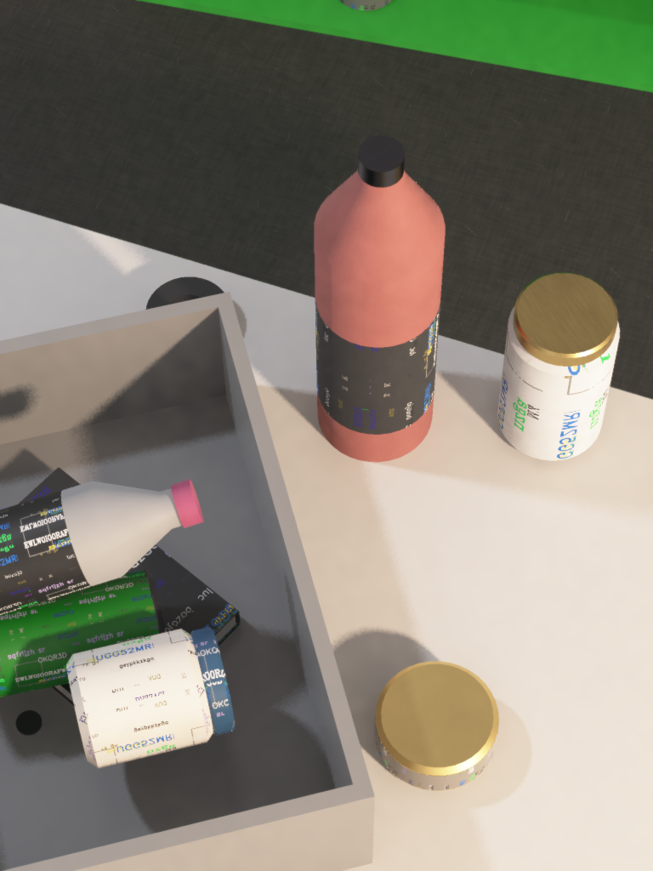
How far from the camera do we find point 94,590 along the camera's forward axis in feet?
4.653

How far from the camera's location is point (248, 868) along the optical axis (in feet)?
4.458

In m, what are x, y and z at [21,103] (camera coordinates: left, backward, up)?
(0.414, -2.837, 0.451)

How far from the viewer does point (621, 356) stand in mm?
2615

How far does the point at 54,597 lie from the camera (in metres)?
1.383

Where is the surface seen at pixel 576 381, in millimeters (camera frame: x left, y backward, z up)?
(-176, -1475, 38)

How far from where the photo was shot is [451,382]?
1.611 m

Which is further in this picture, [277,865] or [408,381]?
[408,381]

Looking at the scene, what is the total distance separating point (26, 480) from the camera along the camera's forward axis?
1.565 metres

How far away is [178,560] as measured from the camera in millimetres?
1529

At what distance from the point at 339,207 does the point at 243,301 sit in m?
0.296

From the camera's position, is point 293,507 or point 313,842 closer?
point 313,842

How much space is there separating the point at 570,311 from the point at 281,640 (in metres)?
0.312

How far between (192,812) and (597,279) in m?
1.402

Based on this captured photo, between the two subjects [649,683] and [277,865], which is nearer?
[277,865]

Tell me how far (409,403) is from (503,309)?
1.157 metres

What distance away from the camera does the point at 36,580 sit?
1360mm
